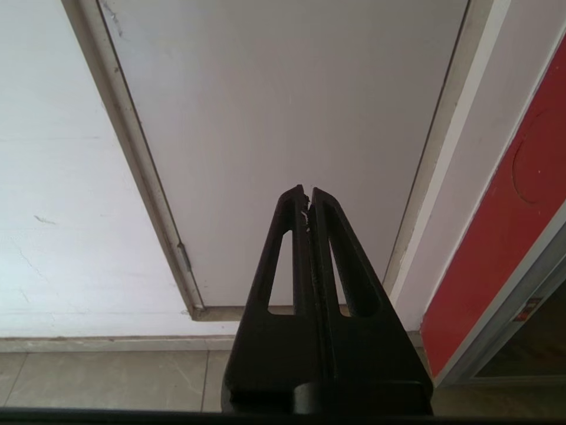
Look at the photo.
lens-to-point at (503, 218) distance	65.8 cm.
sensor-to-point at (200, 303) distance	107.5 cm.
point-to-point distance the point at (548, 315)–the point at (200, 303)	81.2 cm.
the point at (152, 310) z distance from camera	104.5 cm.
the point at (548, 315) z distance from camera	70.5 cm.
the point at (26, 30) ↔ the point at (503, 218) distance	77.6 cm.
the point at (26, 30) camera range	49.6 cm.
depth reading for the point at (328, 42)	54.4 cm.
